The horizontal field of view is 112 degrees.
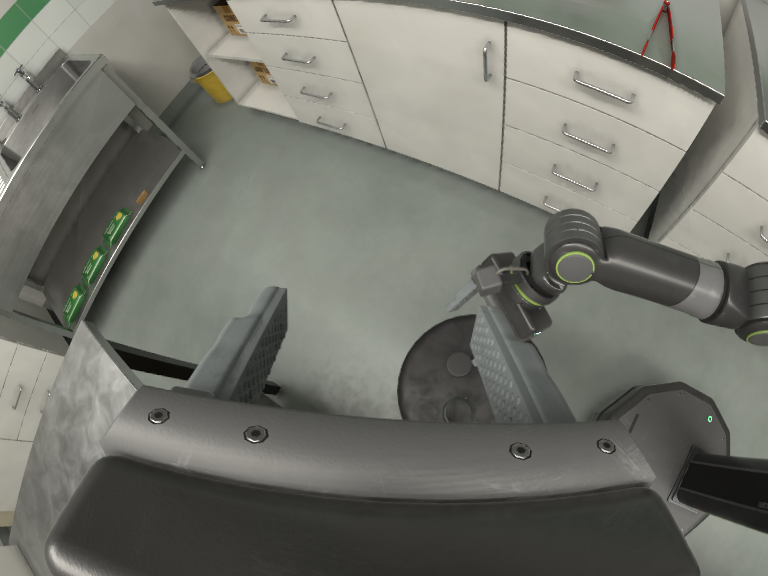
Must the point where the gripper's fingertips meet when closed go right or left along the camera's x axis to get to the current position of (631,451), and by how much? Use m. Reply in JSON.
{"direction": "right", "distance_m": 0.054}

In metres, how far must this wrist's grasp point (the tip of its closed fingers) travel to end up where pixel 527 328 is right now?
0.32

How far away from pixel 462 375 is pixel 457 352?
0.05 m

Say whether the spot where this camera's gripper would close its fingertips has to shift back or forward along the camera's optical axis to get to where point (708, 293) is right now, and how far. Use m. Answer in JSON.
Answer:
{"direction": "forward", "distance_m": 0.173}

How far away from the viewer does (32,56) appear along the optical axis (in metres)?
1.15

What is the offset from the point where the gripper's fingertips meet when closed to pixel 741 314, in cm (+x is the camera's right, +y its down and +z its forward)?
(41.6, 1.8, 15.9)

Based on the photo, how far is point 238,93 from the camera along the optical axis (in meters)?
1.86

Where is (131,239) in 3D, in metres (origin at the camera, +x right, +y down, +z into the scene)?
(-1.446, -0.278, 1.920)

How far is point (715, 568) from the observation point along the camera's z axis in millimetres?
840

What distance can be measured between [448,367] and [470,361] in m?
0.05

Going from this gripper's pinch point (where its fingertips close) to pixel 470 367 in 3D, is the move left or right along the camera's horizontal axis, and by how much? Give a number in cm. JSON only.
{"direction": "right", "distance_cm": 17.8}

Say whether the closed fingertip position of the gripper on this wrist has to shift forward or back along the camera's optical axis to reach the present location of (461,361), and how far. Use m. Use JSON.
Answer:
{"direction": "forward", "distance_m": 0.624}

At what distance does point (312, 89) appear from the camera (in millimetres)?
1404

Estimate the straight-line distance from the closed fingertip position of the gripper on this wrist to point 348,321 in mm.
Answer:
1332

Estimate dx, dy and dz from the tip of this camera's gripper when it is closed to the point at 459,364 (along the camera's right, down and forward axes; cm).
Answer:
(15.6, 14.5, 62.3)

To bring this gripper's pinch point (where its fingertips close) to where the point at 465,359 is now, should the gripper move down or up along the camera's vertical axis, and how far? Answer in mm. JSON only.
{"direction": "down", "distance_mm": 134}

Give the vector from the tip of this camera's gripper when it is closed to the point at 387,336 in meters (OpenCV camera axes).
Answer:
(0.014, 0.165, 1.269)

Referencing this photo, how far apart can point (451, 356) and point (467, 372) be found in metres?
0.05

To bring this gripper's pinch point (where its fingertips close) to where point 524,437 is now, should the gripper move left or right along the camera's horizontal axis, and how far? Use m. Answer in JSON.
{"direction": "right", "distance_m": 0.029}

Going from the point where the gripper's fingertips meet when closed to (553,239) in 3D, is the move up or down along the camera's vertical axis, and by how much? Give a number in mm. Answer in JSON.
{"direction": "up", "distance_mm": 63}
